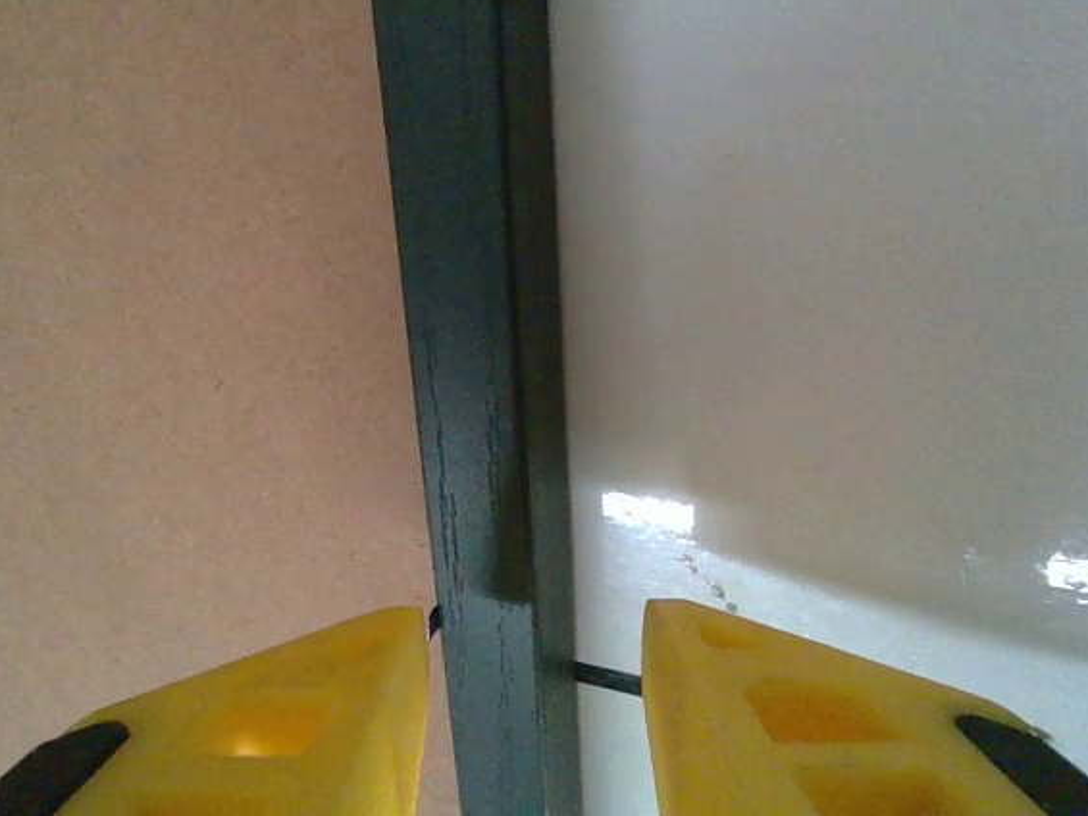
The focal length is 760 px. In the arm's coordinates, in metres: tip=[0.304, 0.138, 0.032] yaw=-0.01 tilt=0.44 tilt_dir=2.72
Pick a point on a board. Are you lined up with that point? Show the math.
Board: at (153, 280)
Where the gripper would land: (550, 614)
Error right in the picture ≈ -0.075 m
Error up in the picture ≈ 0.038 m
Picture right, in the arm's axes = (cos(yaw), sin(yaw)) = (cos(-0.01), sin(-0.01)) = (1.000, -0.010)
Picture up, in the arm's axes = (-sin(yaw), cos(yaw)) = (0.010, 1.000)
Move = error right * picture right + error up * picture up = -0.075 * (1.000, -0.010) + 0.038 * (0.010, 1.000) = (-0.075, 0.039) m
New position = tip + move = (0.304, 0.138) + (-0.075, 0.039) = (0.229, 0.177) m
Length of the move = sqrt((-0.075)^2 + 0.039^2) = 0.085 m
Lined up (within 0.02 m)? 0.085 >= 0.02, so no
